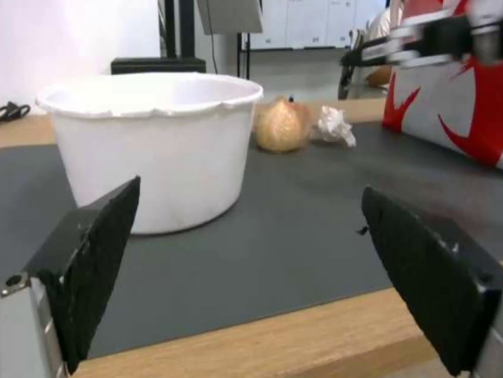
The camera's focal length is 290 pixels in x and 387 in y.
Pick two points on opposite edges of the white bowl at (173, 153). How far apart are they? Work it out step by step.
Actual size ≈ 17.5 cm
Edges: (60, 153), (246, 153)
Apparent size = 246 − 60 = 186 px
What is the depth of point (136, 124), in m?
0.222
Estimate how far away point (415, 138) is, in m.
0.533
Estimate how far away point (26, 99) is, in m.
0.675
